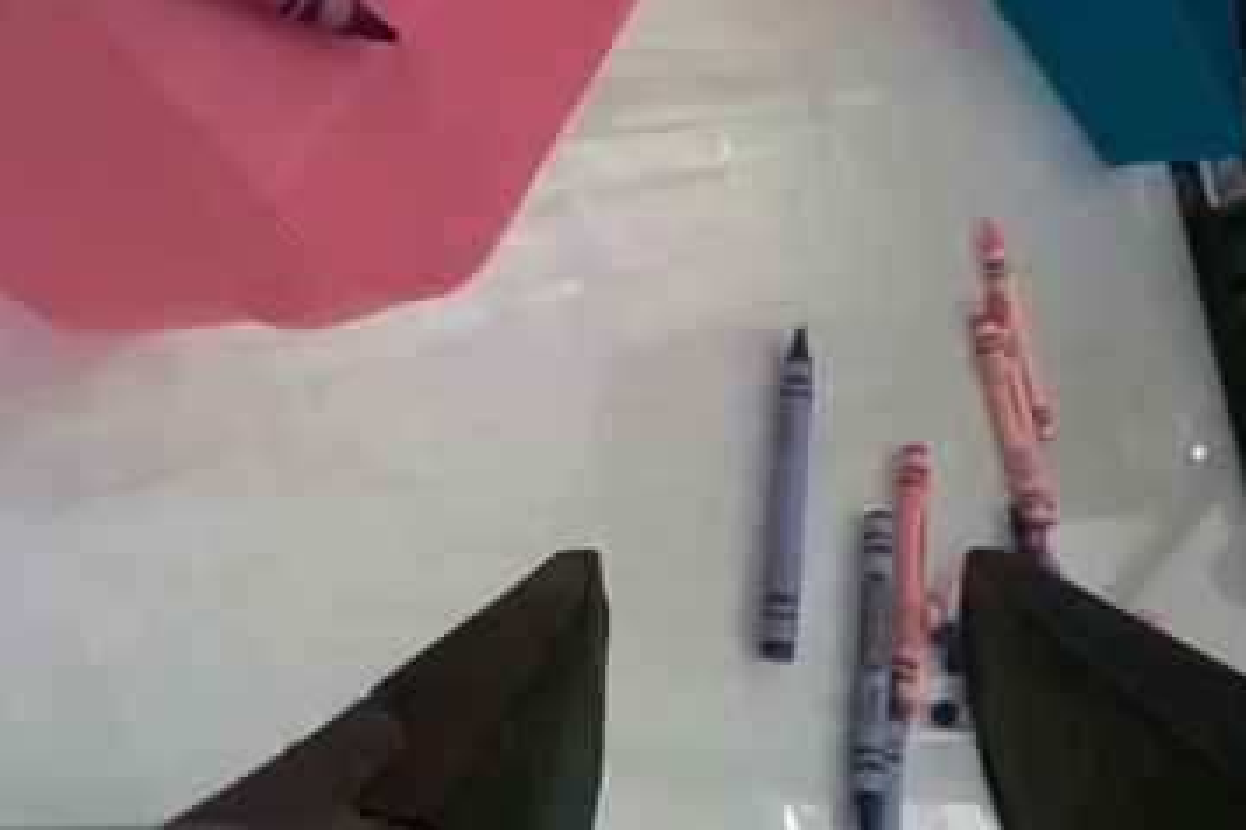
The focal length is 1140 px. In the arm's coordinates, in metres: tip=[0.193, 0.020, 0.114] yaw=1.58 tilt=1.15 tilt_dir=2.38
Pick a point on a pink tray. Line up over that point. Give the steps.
Pink tray: at (75, 85)
Going straight down, the gripper lands at: (141, 684)
Error right in the image: about -0.054 m
Error up in the image: about 0.046 m
Image right, in the arm's axes = (cos(yaw), sin(yaw)) = (cos(1.58), sin(1.58)) = (-0.009, 1.000)
Image up, in the arm's axes = (-sin(yaw), cos(yaw)) = (-1.000, -0.009)
Move = error right * image right + error up * image up = -0.054 * (-0.009, 1.000) + 0.046 * (-1.000, -0.009) = (-0.046, -0.054) m
New position = tip + move = (0.193, 0.020) + (-0.046, -0.054) = (0.147, -0.034) m
Length of the move = sqrt((-0.046)^2 + (-0.054)^2) = 0.071 m
Lined up before the move (within 0.02 m)? 0.071 >= 0.02, so no
